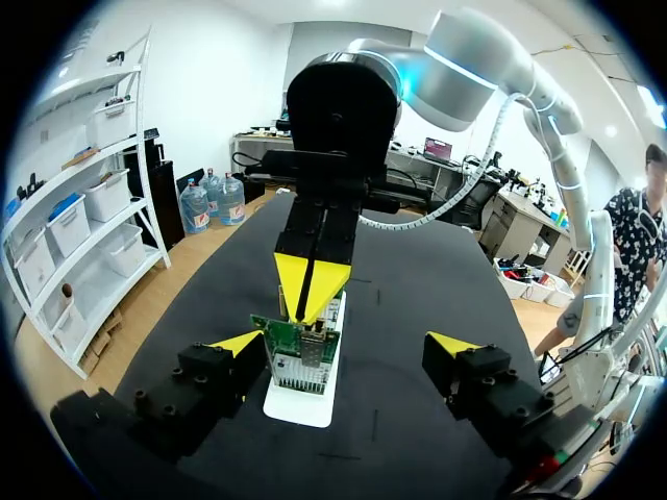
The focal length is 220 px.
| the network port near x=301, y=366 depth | 16.8 centimeters |
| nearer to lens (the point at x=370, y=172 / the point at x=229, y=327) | the point at x=370, y=172 |
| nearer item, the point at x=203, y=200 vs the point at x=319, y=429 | the point at x=319, y=429 |
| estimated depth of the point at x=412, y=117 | 239.9 centimeters |
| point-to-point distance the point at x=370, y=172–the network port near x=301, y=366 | 16.5 centimeters |
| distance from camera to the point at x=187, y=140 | 154.8 centimeters |
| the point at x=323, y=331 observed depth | 13.5 centimeters |
